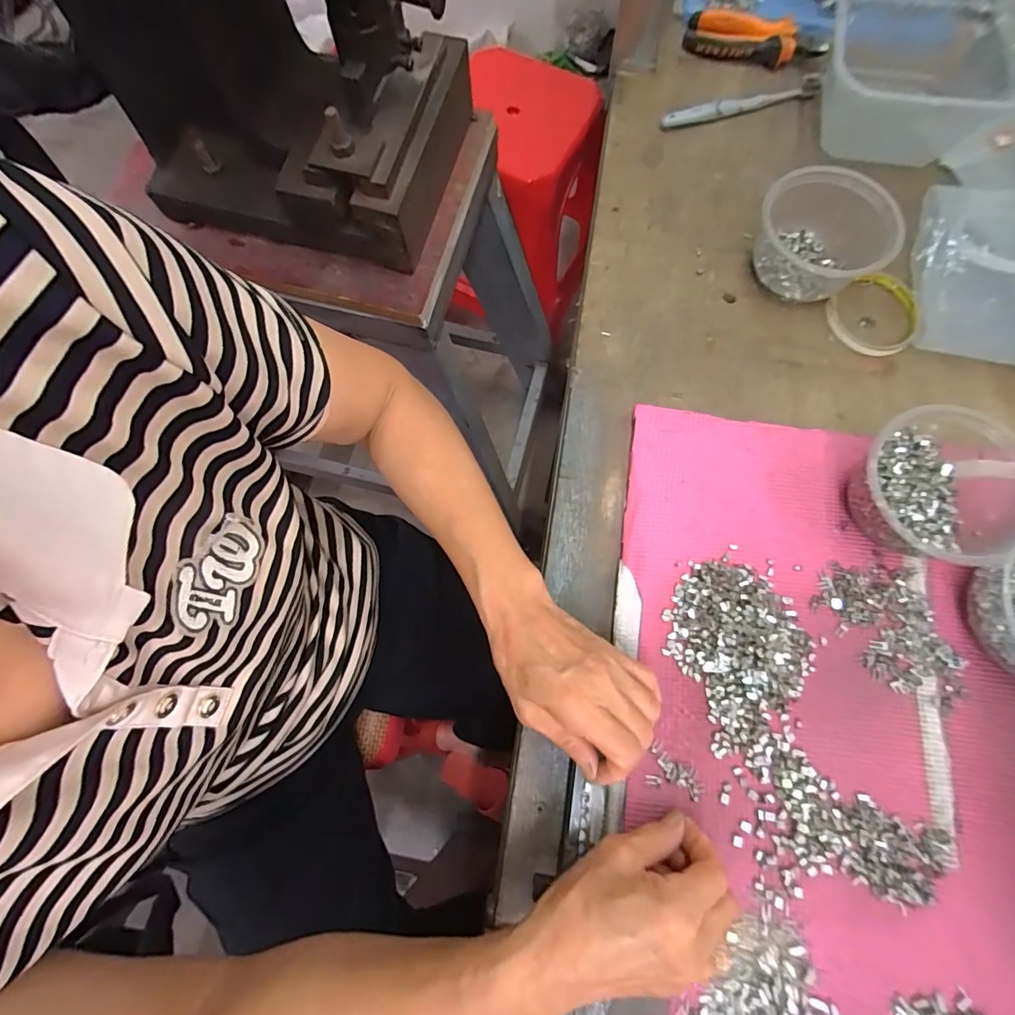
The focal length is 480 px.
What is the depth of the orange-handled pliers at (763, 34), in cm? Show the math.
Edge pixels: (686, 24), (828, 49)
Real span across the view ≈ 16.0 cm
Span in the image = √((828 - 686)² + (49 - 24)²) = 144 px
Depth = focal length · real span / span in the image = 480 · 16.0 / 144 = 53.3 cm
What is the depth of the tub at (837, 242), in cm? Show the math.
Edge pixels: (755, 238), (905, 238)
Real span across the view ≈ 13.7 cm
Span in the image = 905 - 755 = 150 px
Depth = focal length · real span / span in the image = 480 · 13.7 / 150 = 43.8 cm
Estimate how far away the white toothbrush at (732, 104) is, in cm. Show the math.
Edge pixels: (660, 127), (820, 84)
Real span across the view ≈ 18.0 cm
Span in the image = √((820 - 660)² + (127 - 84)²) = 166 px
Depth = focal length · real span / span in the image = 480 · 18.0 / 166 = 52.0 cm
